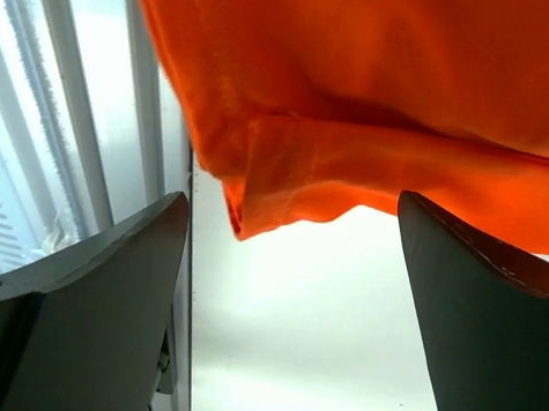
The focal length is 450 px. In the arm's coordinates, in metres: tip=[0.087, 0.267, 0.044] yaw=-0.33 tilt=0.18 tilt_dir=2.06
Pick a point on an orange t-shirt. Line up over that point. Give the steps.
Orange t-shirt: at (354, 62)
Where the gripper would land: (292, 192)
Offset right in the picture ≈ 0.017 m
Offset up in the picture ≈ 0.041 m
Picture right, in the arm's axes = (cos(yaw), sin(yaw)) = (cos(-0.33), sin(-0.33)) = (0.946, -0.324)
Picture up, in the arm's axes = (-sin(yaw), cos(yaw)) = (0.324, 0.946)
Move = offset right × picture right + offset up × picture up = 0.017 × (0.946, -0.324) + 0.041 × (0.324, 0.946) = (0.029, 0.033) m
New position = tip + move = (0.087, 0.267) + (0.029, 0.033) = (0.116, 0.300) m
Length of the move = √(0.029² + 0.033²) = 0.044 m
Lined up before moving (within 0.02 m)? 0.044 ≥ 0.02, so no
